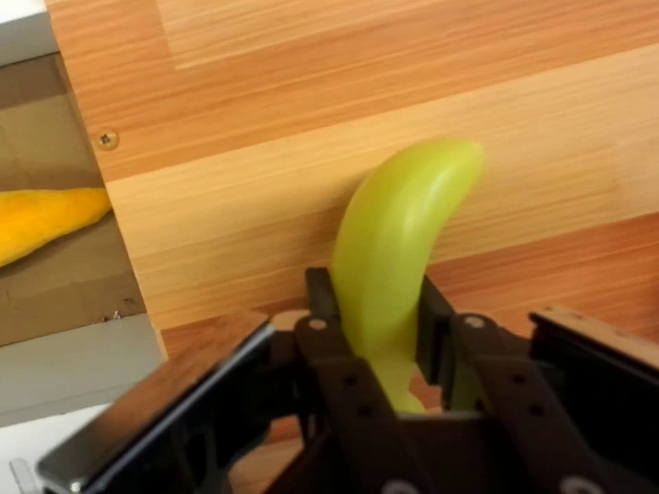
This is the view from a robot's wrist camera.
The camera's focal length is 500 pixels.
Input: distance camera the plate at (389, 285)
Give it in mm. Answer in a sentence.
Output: This photo doesn't show any plate.
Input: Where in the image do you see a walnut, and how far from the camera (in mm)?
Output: I can't see the walnut here.
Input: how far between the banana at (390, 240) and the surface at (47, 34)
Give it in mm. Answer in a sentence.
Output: The distance is about 169 millimetres.
